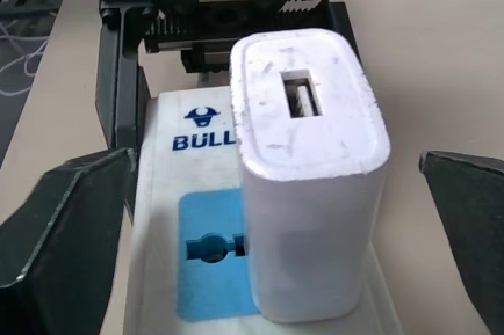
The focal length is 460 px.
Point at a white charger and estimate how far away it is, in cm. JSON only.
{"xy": [311, 179], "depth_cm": 8.1}
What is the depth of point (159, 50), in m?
0.181
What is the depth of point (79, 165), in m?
0.082
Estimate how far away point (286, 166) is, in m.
0.083
